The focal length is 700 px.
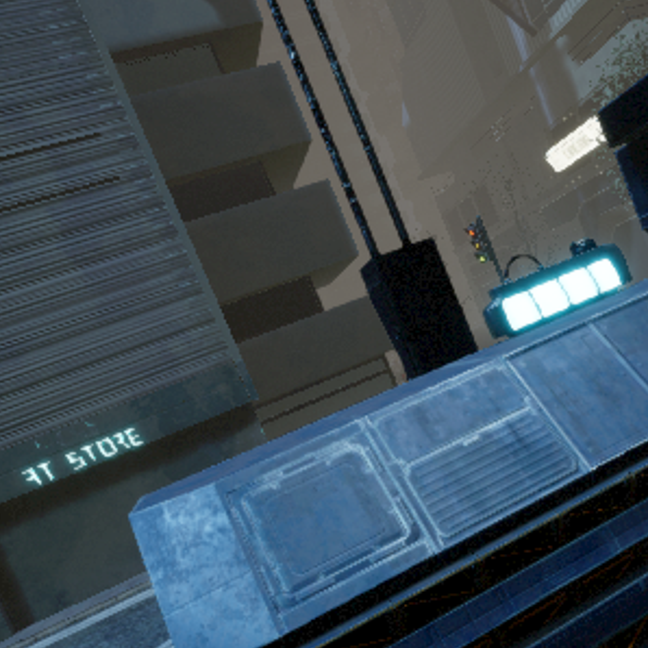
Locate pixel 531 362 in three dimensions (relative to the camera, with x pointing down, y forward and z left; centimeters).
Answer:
(24, 415, -130)

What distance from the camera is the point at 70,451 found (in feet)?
43.7

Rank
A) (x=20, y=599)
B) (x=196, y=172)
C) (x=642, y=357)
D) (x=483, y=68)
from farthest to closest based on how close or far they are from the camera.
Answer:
(x=483, y=68)
(x=196, y=172)
(x=20, y=599)
(x=642, y=357)

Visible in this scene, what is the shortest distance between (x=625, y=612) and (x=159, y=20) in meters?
17.3

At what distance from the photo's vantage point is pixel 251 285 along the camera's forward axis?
17226mm

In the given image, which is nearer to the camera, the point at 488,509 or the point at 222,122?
the point at 488,509

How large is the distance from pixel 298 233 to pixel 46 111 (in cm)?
577

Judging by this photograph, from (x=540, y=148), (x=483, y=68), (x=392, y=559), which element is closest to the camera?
(x=392, y=559)

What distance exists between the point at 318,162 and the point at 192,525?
80972mm

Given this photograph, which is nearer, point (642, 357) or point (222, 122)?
point (642, 357)

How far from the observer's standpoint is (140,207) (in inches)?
554

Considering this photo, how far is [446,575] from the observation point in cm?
333

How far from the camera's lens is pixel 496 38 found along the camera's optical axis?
35.3 metres

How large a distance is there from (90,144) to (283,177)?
7011mm

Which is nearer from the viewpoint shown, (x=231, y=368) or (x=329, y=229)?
(x=231, y=368)

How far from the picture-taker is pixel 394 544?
349 cm

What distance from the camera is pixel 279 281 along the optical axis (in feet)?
56.9

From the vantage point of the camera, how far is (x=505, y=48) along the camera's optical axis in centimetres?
3485

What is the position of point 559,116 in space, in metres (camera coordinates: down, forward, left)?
(-9.83, 32.49, -11.40)

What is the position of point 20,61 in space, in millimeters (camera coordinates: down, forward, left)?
(-4532, 14071, 5115)

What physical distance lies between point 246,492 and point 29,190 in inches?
451

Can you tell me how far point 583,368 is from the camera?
407 cm

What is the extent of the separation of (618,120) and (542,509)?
5.76 meters
